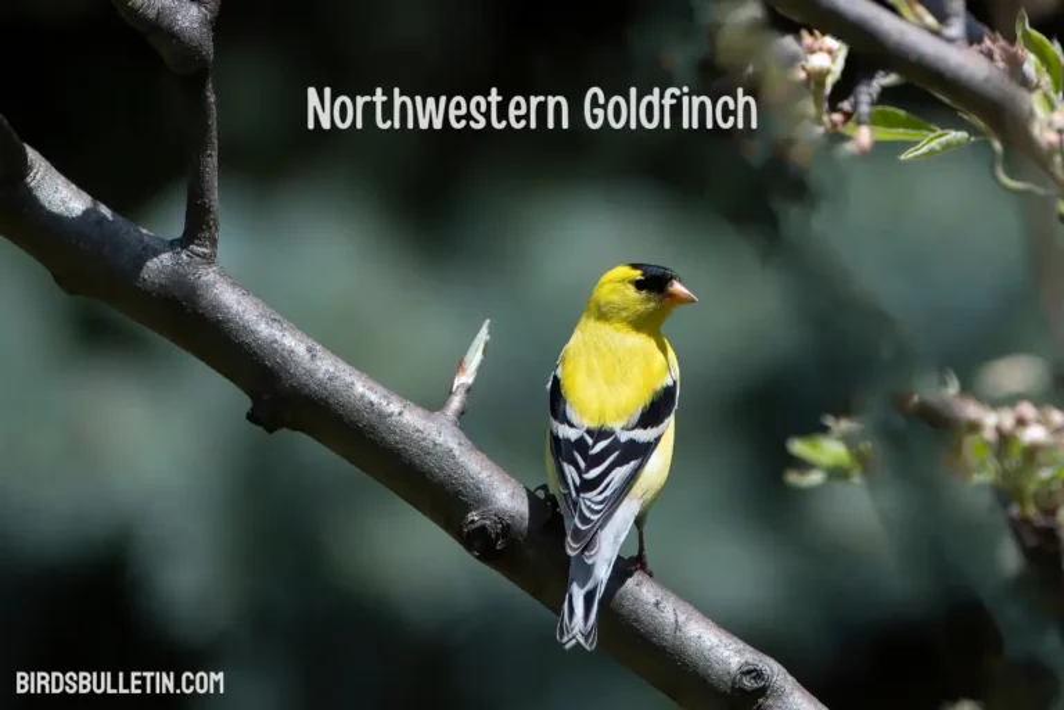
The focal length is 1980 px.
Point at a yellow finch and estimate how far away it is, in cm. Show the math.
Pixel: (611, 430)
Edge pixels: (578, 641), (639, 264)
Size in pixels = sqrt((639 - 578)**2 + (641 - 264)**2) = 382 px
Actual size ~ 11.8 cm
Depth = focal length * actual size / size in pixels = 1980 * 11.8 / 382 = 61.2 cm
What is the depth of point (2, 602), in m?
0.83
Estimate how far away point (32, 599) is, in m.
0.84
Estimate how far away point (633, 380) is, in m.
0.63
